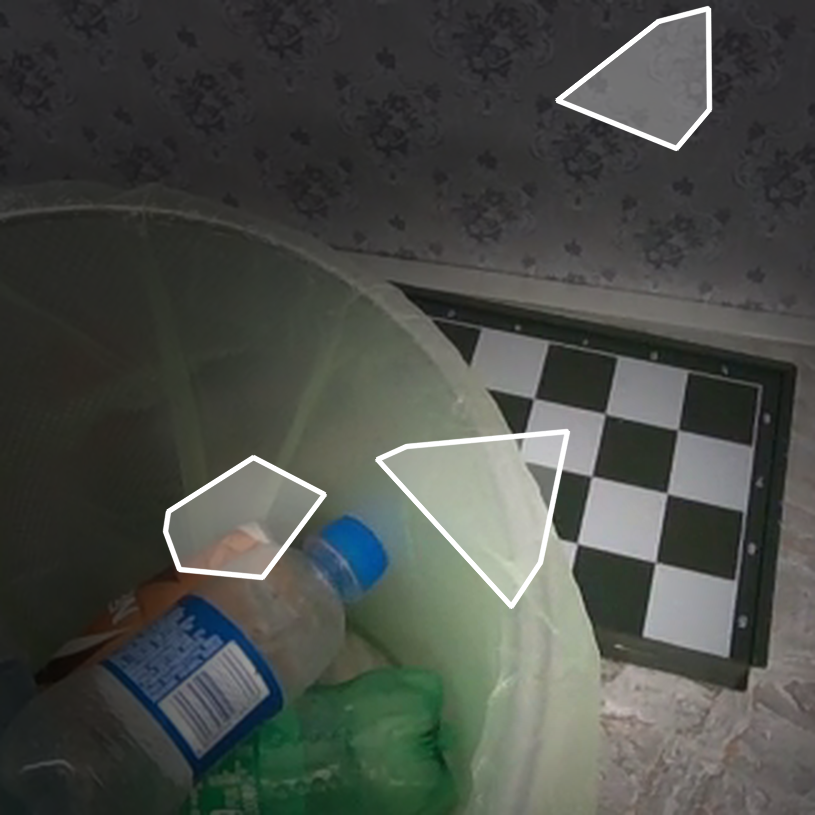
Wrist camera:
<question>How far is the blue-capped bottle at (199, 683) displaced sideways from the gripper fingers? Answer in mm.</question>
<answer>The sideways correction needed to align the end effector with the blue-capped bottle at (199, 683) is 78 millimeters left.</answer>
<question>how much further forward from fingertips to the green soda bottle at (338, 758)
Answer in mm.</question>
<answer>The approach-axis offset between the TCP and the green soda bottle at (338, 758) is 214 millimeters.</answer>
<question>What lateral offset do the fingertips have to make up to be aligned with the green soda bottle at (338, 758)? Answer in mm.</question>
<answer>In the left-right direction, the green soda bottle at (338, 758) is displaced from the claw by 34 millimeters left.</answer>
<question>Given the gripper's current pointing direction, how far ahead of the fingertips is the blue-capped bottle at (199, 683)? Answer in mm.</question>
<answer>Looking down the gripper's axis, the fingertips are behind the blue-capped bottle at (199, 683) by 194 millimeters.</answer>
